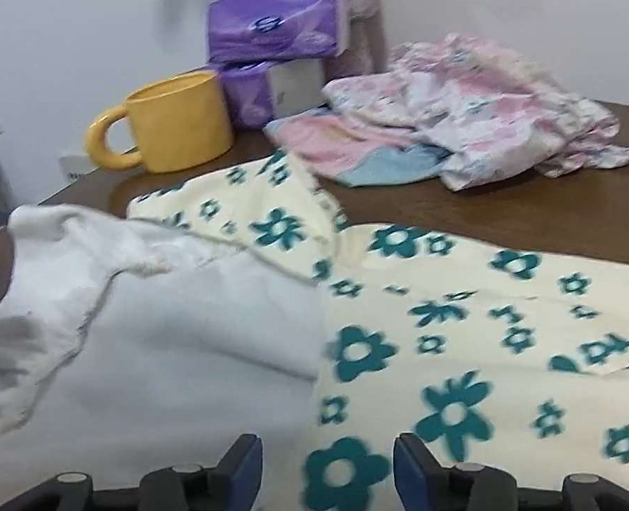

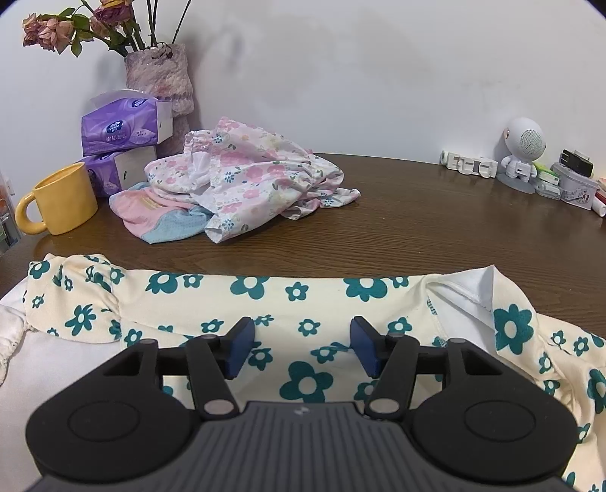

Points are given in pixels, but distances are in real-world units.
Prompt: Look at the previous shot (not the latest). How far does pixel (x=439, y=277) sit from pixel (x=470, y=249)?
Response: approximately 2.9 cm

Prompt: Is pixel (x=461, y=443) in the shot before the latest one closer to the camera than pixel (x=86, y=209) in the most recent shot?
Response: yes

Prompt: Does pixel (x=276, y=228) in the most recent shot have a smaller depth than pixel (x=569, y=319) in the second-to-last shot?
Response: no

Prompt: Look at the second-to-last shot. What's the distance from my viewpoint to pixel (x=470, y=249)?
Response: approximately 27.7 cm

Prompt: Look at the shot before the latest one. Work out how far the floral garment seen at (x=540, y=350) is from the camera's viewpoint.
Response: approximately 20.4 cm

